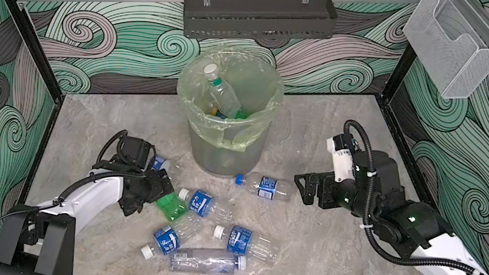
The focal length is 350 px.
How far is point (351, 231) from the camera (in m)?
0.913
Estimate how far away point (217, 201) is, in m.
0.969
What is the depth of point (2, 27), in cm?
95.9
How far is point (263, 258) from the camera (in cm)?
82.0
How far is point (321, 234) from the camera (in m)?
0.911
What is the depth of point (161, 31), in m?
1.082
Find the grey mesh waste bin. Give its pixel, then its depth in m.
(214, 157), 0.965 m
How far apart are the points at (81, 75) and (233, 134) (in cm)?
65.8
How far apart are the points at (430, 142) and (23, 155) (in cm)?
123.5
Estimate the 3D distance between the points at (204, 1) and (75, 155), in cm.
60.3
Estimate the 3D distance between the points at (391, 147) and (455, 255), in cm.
66.4
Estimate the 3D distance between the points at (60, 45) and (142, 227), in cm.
63.6
